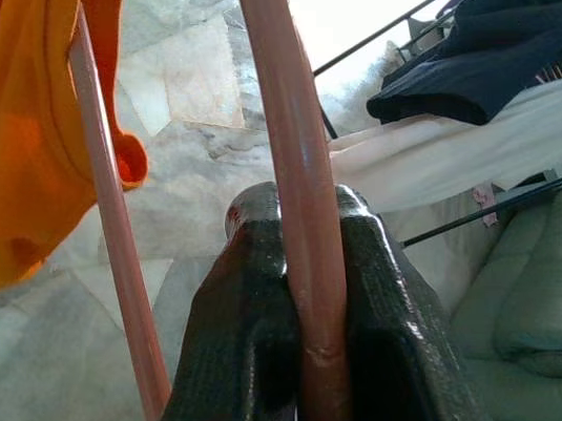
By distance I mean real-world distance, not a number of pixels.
(1) Distance of the spot at pixel (103, 375) relative to the spot at pixel (442, 144)?
Solution: Approximately 66.3 centimetres
(2) I need the actual distance from the spot at pixel (220, 96) to the spot at pixel (350, 239), not the on-screen one.
Solution: Approximately 104.0 centimetres
(3) Which object lies further away from the lens, the spot at pixel (148, 213) or the spot at pixel (220, 96)?
Solution: The spot at pixel (220, 96)
(4) Which object lies further away from the lens, the spot at pixel (103, 375) or the spot at pixel (81, 193)?
Solution: The spot at pixel (103, 375)
(5) Is the spot at pixel (347, 297) less than 10 centimetres from the camera? Reply YES or NO.
Solution: YES
(6) Is it more than 3 centimetres from the camera to the spot at pixel (350, 239)? Reply YES or NO.
Solution: YES
